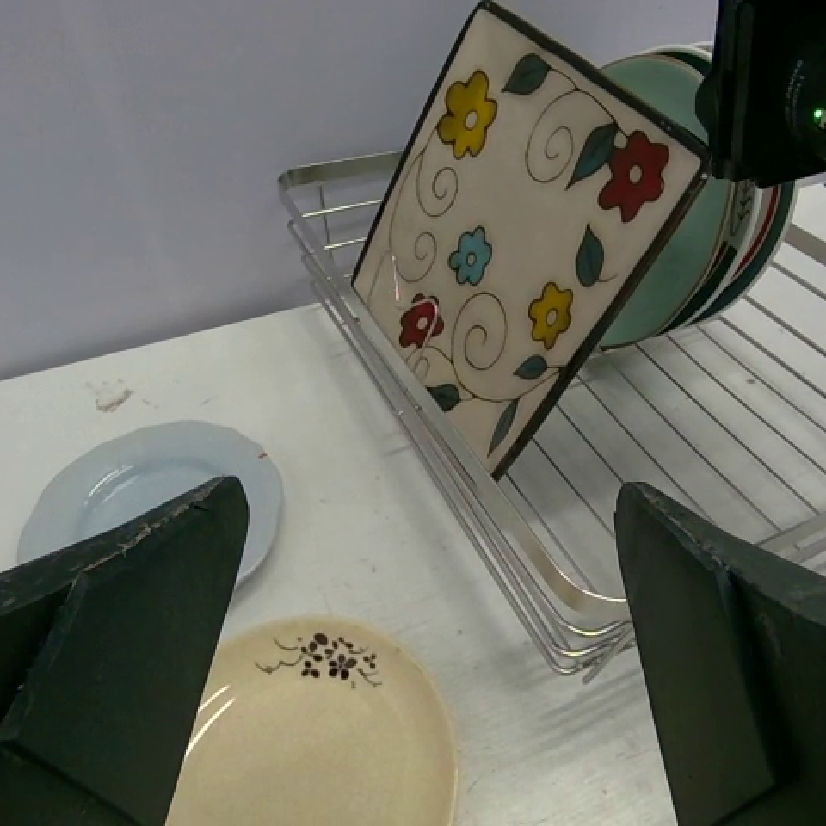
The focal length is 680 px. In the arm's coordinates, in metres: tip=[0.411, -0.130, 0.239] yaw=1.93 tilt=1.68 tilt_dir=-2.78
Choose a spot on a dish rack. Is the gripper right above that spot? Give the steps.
Dish rack: pixel (806, 417)
Spot straight below the gripper: (435, 802)
Error right in the image ~ 0.259 m
Error up in the image ~ 0.251 m
Image right, in the arm's axes = (cos(yaw), sin(yaw)) = (cos(1.93), sin(1.93)) = (-0.352, 0.936)
Image up, in the arm's axes = (-sin(yaw), cos(yaw)) = (-0.936, -0.352)
Move = error right * image right + error up * image up = 0.259 * (-0.352, 0.936) + 0.251 * (-0.936, -0.352) = (-0.326, 0.154) m
New position = tip + move = (0.411, -0.130) + (-0.326, 0.154) = (0.085, 0.024) m
Distance to move = sqrt((-0.326)**2 + 0.154**2) = 0.361 m
Lined up (within 0.02 m)? 0.361 >= 0.02, so no
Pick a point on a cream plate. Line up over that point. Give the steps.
Cream plate: pixel (324, 727)
Spot straight below the gripper: (435, 802)
Error right in the image ~ -0.056 m
Error up in the image ~ 0.034 m
Image right, in the arm's axes = (cos(yaw), sin(yaw)) = (cos(1.93), sin(1.93)) = (-0.352, 0.936)
Image up, in the arm's axes = (-sin(yaw), cos(yaw)) = (-0.936, -0.352)
Move = error right * image right + error up * image up = -0.056 * (-0.352, 0.936) + 0.034 * (-0.936, -0.352) = (-0.012, -0.064) m
New position = tip + move = (0.411, -0.130) + (-0.012, -0.064) = (0.399, -0.194) m
Distance to move = sqrt((-0.012)**2 + (-0.064)**2) = 0.065 m
Already lined up (within 0.02 m)? 0.065 >= 0.02, so no
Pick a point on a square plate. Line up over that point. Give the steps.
Square plate: pixel (542, 188)
Spot straight below the gripper: (435, 802)
Error right in the image ~ 0.052 m
Error up in the image ~ 0.247 m
Image right, in the arm's axes = (cos(yaw), sin(yaw)) = (cos(1.93), sin(1.93)) = (-0.352, 0.936)
Image up, in the arm's axes = (-sin(yaw), cos(yaw)) = (-0.936, -0.352)
Move = error right * image right + error up * image up = 0.052 * (-0.352, 0.936) + 0.247 * (-0.936, -0.352) = (-0.249, -0.038) m
New position = tip + move = (0.411, -0.130) + (-0.249, -0.038) = (0.162, -0.168) m
Distance to move = sqrt((-0.249)**2 + (-0.038)**2) = 0.252 m
Already lined up (within 0.02 m)? 0.252 >= 0.02, so no
